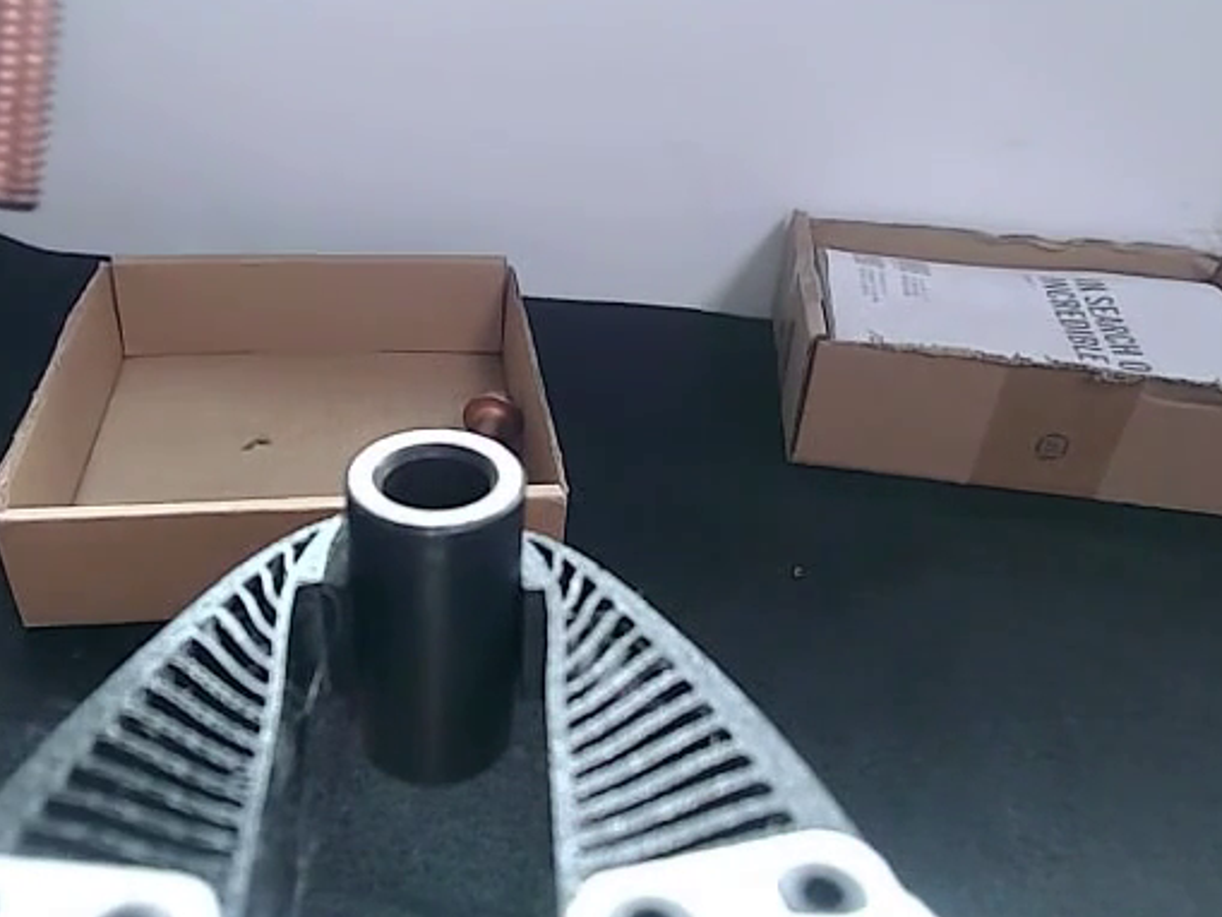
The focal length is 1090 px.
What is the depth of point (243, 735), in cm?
9.9
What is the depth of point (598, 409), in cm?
41.1
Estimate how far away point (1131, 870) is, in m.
0.249
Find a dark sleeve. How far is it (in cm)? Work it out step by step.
Location: (433, 594)
Edges: (417, 783), (427, 430)
Size in the image = √((427 - 417)² + (783 - 430)²) = 353 px
Physical size ≈ 4.2 cm
Distance from the camera = focal length · physical size / size in the image = 1090 · 4.2 / 353 = 13.0 cm
